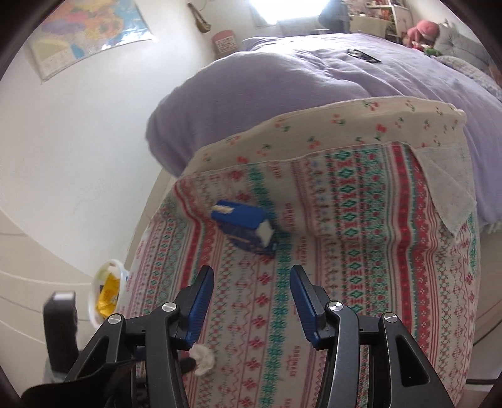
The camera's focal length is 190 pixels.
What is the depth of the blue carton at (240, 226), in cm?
20.0
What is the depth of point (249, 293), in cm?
23.2
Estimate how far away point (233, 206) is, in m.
0.194
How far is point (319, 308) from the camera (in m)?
0.075
